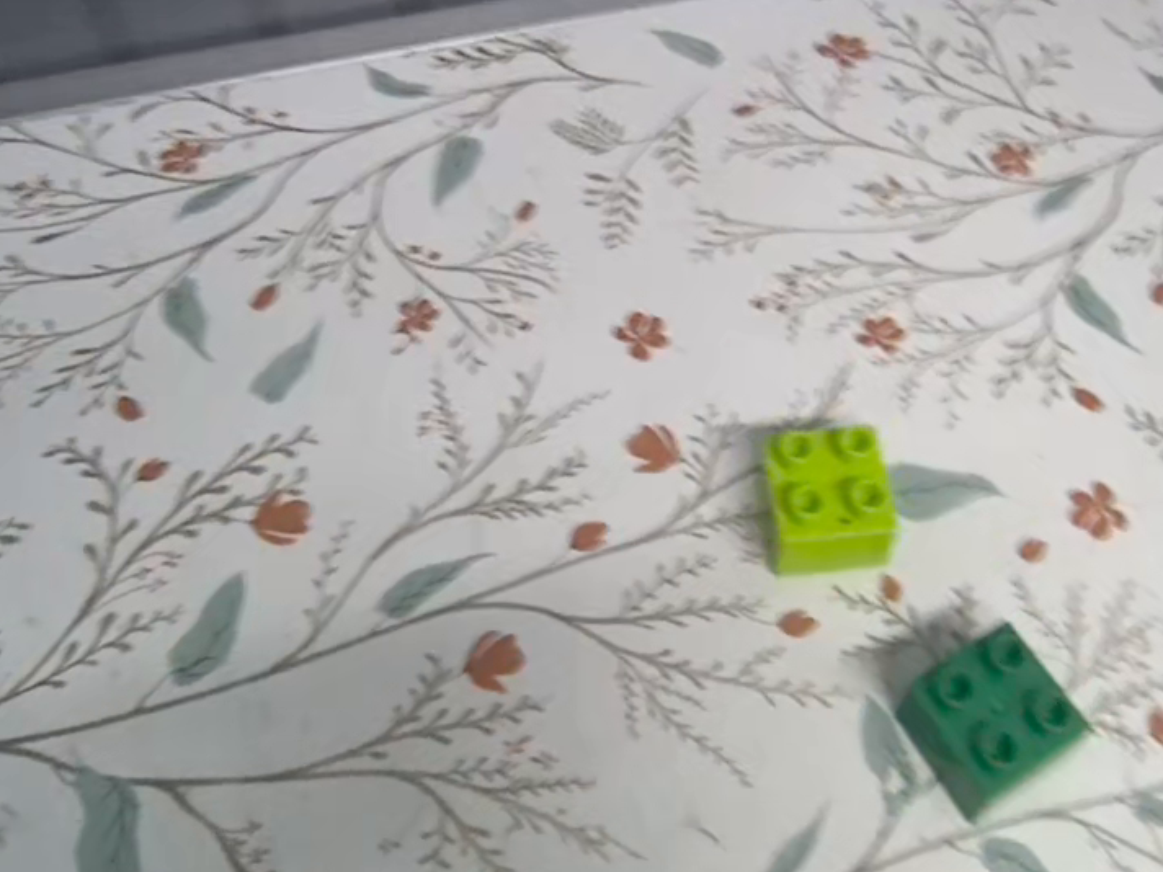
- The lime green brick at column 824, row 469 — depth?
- 29.4 centimetres.
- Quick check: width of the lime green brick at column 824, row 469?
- 3.3 centimetres.
